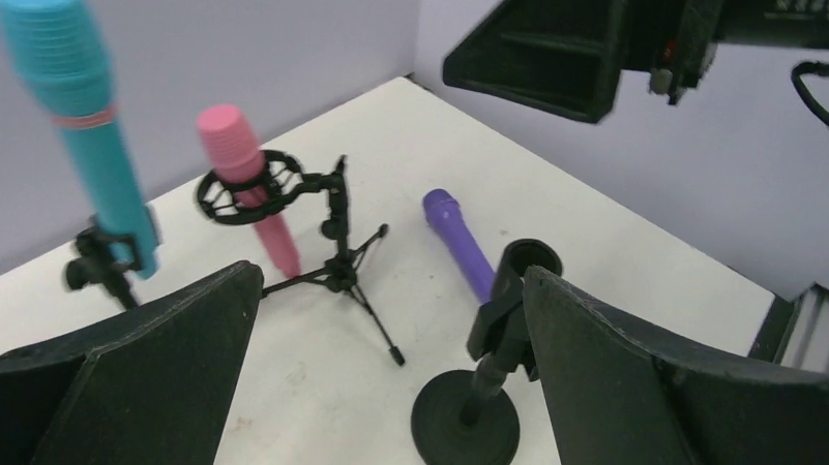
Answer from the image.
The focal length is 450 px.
- Compared with the mic near column 55, row 49, is the tripod leg near column 357, row 293 closer to the camera or farther from it?
- farther
- Which way along the image's horizontal axis does the tripod leg near column 357, row 293 need to go to meet the mic near column 55, row 49? Reply with left or right.
- left
- In the picture, does the path from the mic near column 55, row 49 to the tripod leg near column 357, row 293 go down or up?
- down
